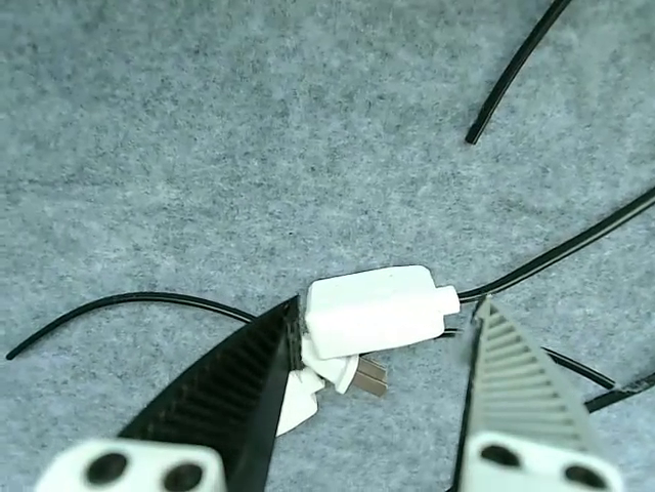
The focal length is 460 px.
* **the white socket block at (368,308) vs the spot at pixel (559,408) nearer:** the spot at pixel (559,408)
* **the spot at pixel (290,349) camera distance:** 120 mm
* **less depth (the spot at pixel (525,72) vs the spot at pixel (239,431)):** the spot at pixel (239,431)
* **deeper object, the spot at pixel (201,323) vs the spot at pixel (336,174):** the spot at pixel (201,323)
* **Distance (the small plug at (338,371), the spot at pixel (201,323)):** 64 mm
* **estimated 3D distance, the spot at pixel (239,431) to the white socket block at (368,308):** 87 mm
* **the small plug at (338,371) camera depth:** 175 mm
